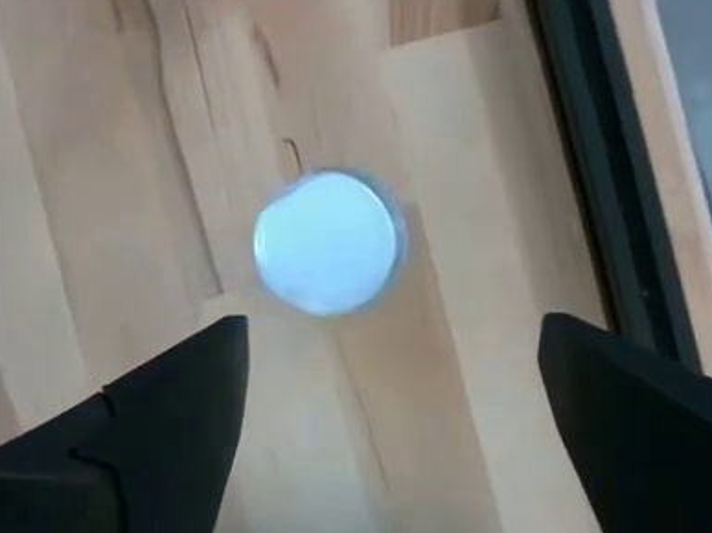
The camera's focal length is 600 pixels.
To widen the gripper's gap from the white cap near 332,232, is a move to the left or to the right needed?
right
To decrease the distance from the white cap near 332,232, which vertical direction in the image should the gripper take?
up
